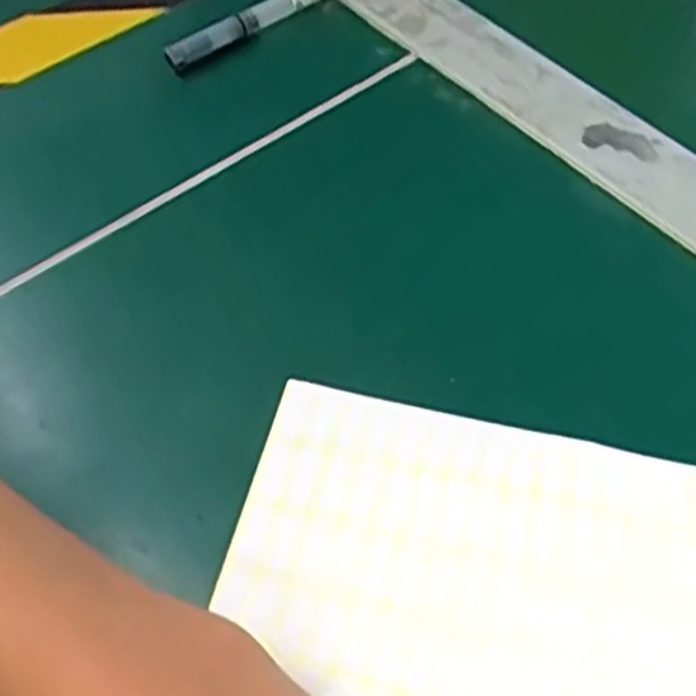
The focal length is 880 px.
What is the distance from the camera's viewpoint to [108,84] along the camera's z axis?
0.41 meters

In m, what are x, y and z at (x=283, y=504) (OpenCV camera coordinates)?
(-0.019, 0.046, 0.263)

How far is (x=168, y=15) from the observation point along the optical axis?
411mm

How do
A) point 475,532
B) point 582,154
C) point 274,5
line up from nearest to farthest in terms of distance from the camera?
point 475,532 → point 582,154 → point 274,5

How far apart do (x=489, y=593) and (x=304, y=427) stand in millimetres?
74

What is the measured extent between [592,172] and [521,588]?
6.65 inches

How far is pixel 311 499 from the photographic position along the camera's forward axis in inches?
10.41

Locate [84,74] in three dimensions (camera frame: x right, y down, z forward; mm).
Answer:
(-122, -126, 403)

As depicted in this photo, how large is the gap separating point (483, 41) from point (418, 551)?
246 millimetres

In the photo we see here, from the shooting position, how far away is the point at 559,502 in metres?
0.26

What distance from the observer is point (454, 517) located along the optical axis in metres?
0.26

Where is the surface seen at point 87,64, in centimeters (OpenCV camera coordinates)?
(-12.1, -13.1, 40.4)

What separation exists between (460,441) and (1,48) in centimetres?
28.7

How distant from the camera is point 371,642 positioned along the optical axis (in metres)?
0.24

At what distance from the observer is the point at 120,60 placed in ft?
1.34

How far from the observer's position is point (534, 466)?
270 millimetres

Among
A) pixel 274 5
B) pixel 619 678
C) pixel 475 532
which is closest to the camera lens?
pixel 619 678

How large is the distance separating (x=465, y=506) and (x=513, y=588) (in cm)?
2.7

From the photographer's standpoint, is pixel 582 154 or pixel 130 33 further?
pixel 130 33

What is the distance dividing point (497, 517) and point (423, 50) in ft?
0.71

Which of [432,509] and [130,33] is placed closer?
[432,509]

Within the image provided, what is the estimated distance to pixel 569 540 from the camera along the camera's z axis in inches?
10.18

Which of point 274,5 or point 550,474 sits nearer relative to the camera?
point 550,474
